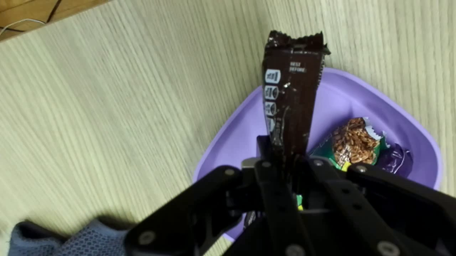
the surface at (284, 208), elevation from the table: 14.8 cm
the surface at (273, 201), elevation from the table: 14.4 cm
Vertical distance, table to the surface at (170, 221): 15.0 cm
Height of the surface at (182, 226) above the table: 15.2 cm
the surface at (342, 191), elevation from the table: 13.5 cm
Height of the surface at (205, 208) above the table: 13.6 cm
